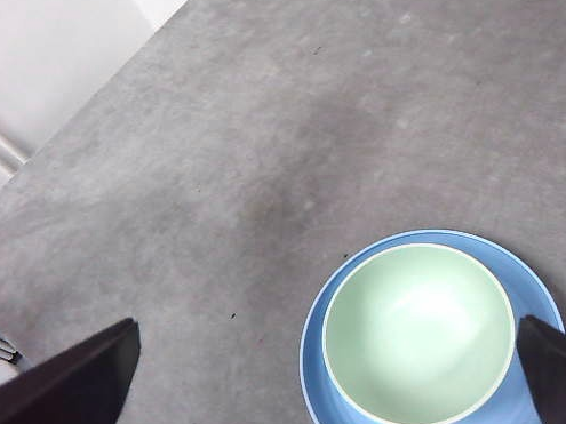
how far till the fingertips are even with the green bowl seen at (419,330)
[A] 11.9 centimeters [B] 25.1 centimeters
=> [B] 25.1 centimeters
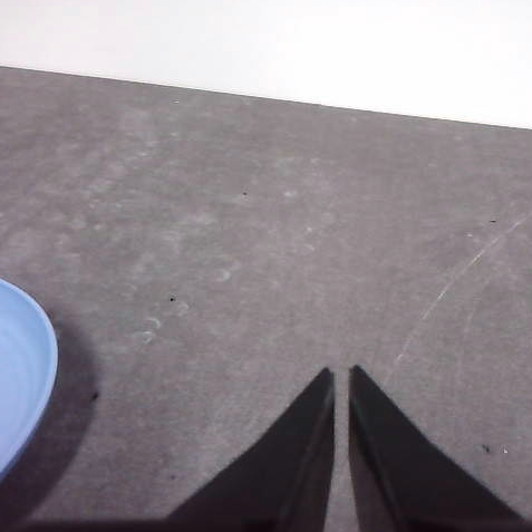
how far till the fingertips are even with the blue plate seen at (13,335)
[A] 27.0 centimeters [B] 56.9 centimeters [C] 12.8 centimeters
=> [C] 12.8 centimeters
